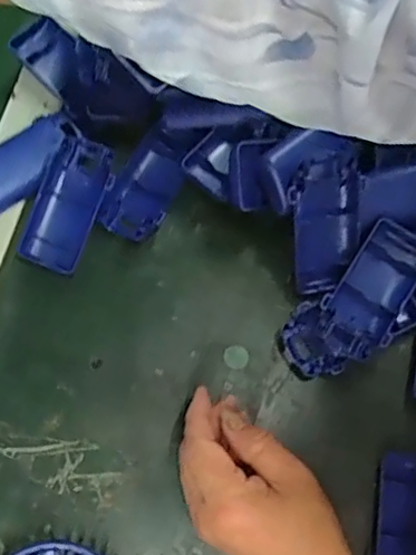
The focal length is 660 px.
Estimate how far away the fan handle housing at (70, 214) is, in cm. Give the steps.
Edges: (90, 140), (42, 267)
Actual size ≈ 9.7 cm
Size in pixels = sqrt((90 - 42)^2 + (267 - 140)^2) = 136 px
Distance = focal length * actual size / size in pixels = 660 * 9.7 / 136 = 47.1 cm
